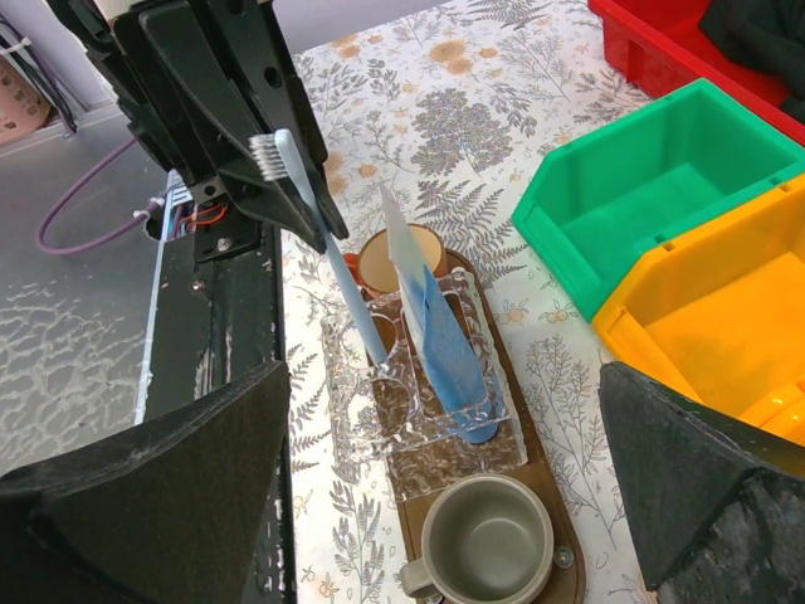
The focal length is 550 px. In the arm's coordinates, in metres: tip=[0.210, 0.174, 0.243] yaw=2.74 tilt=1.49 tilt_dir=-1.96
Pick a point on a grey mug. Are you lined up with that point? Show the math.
Grey mug: pixel (483, 565)
Spot straight below the gripper: (522, 538)
Gap right in the image ≈ -0.024 m
Gap up in the image ≈ -0.013 m
Image right, in the arm's axes = (cos(yaw), sin(yaw)) = (cos(2.74), sin(2.74)) = (-0.920, 0.391)
Image up, in the arm's axes = (-sin(yaw), cos(yaw)) = (-0.391, -0.920)
Move = gap right × image right + gap up × image up = -0.024 × (-0.920, 0.391) + (-0.013) × (-0.391, -0.920) = (0.027, 0.003) m
New position = tip + move = (0.210, 0.174) + (0.027, 0.003) = (0.237, 0.177) m
Length of the move = √(0.027² + 0.003²) = 0.027 m
Lined up (within 0.02 m)? 0.027 ≥ 0.02, so no
